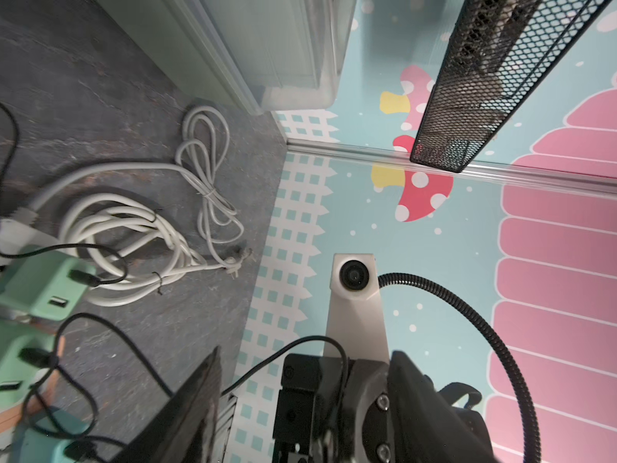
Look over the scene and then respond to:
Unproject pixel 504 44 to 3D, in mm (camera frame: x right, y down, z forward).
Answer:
(170, -152, 223)

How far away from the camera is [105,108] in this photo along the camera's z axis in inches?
9.95

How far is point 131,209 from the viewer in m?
0.287

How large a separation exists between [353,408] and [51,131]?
306 millimetres

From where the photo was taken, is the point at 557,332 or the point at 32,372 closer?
the point at 32,372

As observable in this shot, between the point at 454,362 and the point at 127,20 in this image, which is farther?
the point at 454,362

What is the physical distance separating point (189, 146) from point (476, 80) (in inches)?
14.14

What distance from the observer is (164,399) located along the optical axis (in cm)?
42.6

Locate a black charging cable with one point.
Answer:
[314,338]

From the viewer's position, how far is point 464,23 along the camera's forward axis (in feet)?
0.723

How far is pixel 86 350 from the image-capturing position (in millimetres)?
282

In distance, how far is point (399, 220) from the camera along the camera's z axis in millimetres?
758

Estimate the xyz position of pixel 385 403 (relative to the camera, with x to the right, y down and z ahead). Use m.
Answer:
(0.043, 0.091, 0.149)

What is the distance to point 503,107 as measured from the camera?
281 mm

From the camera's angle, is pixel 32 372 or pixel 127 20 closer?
pixel 32 372

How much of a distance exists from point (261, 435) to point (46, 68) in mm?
828

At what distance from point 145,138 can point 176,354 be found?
33.1cm

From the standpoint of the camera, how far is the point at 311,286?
768mm

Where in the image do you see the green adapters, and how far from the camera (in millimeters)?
(42, 284), 170 millimeters
